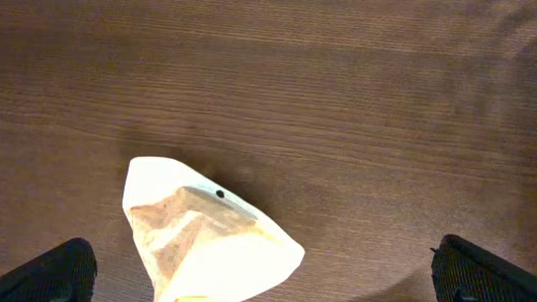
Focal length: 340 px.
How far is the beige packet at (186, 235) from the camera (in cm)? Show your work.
Real span: about 10.4 cm
Edge pixels: (137, 244), (272, 221)
Span in pixels = sqrt((272 - 137)^2 + (244 - 221)^2) = 137 px
Depth = focal length * real span / span in pixels = 340 * 10.4 / 137 = 25.8 cm
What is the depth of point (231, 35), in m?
0.321
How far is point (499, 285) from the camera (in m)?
0.069
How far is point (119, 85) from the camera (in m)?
0.325
